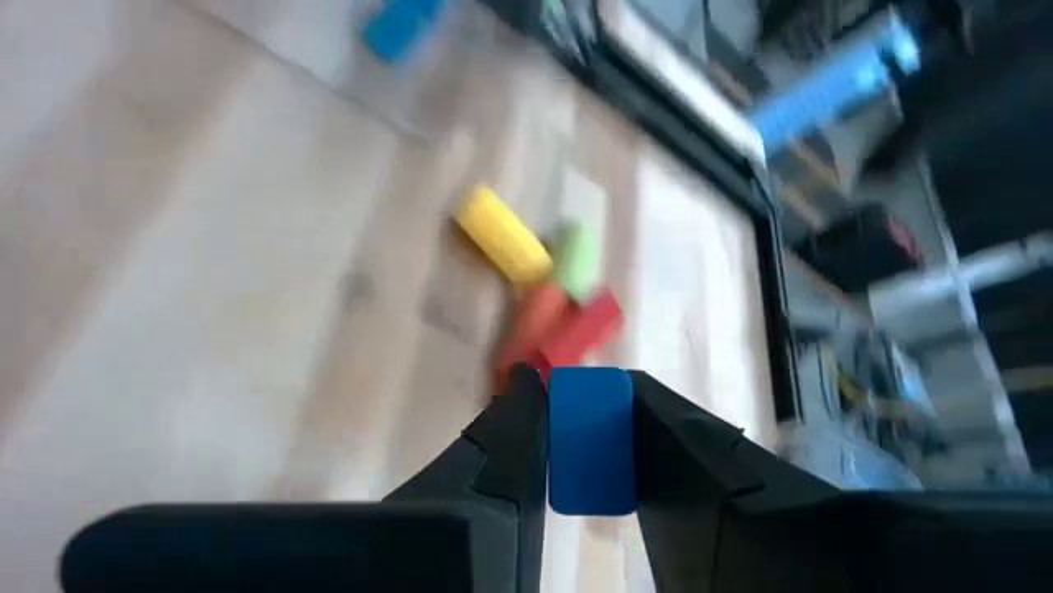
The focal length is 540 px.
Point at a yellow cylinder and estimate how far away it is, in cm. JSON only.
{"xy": [487, 219], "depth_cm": 32.2}
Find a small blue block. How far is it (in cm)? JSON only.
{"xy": [589, 392], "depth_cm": 9.7}
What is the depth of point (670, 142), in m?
0.538
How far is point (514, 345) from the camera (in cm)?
30.7
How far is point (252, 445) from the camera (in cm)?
22.4
